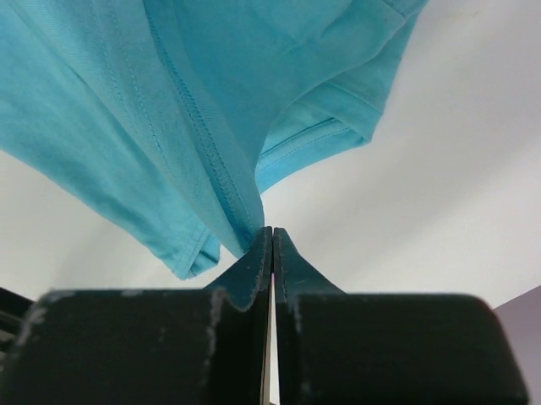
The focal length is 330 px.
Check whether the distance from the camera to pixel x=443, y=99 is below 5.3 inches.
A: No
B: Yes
A
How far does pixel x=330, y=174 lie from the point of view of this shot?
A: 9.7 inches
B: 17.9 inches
A
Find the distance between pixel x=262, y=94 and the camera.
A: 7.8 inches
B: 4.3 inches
A
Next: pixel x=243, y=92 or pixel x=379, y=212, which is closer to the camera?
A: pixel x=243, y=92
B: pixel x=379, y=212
A
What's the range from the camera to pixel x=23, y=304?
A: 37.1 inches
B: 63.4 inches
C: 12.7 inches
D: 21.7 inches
C
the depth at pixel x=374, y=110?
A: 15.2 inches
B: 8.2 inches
B
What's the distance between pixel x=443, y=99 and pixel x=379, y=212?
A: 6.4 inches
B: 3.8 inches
B
